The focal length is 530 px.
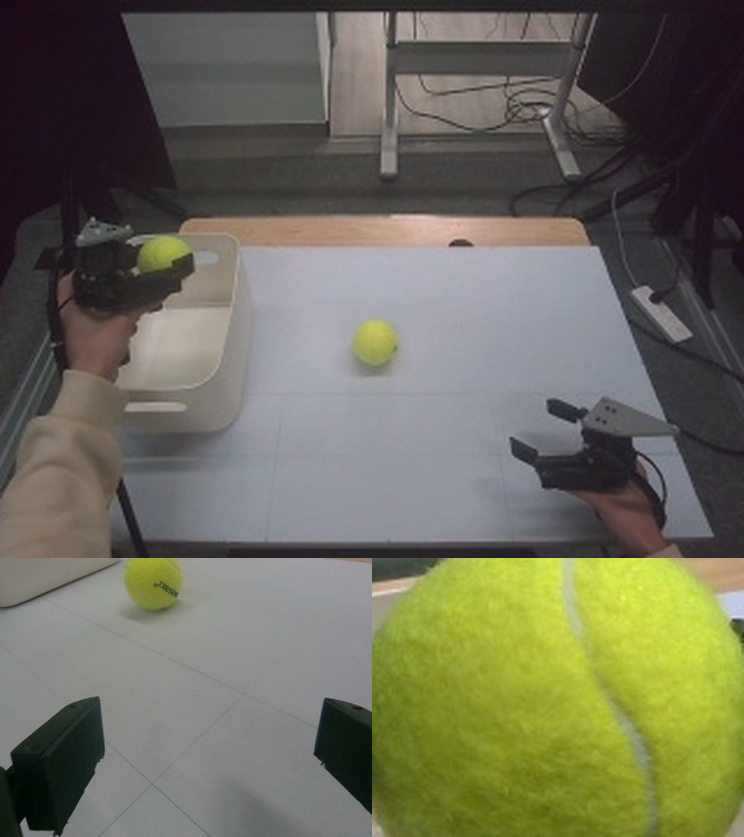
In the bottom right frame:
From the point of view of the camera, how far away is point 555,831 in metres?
0.08

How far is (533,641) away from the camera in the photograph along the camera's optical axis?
7.6cm

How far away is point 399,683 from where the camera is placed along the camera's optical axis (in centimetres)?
8.3

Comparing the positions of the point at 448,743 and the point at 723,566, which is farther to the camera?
the point at 723,566

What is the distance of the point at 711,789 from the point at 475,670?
4.1cm

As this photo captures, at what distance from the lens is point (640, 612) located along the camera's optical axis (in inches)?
3.16

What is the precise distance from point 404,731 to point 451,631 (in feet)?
0.06

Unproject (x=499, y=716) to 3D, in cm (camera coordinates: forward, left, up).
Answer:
(7.5, 0.9, -0.3)

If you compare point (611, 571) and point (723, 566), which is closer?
point (611, 571)

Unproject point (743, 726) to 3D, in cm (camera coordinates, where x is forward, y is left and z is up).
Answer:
(9.0, -3.0, -0.5)

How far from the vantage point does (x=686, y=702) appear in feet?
0.26

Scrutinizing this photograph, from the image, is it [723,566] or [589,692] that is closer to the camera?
[589,692]

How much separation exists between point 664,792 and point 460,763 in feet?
0.10

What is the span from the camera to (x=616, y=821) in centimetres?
7.8

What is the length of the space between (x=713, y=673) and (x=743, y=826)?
0.345 feet

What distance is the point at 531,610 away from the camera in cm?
7.7

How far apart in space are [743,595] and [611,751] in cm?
41.2

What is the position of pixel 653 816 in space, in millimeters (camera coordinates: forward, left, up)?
(80, -14, -18)

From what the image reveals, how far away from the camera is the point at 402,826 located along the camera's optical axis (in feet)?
0.28

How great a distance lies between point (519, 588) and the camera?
0.08 m
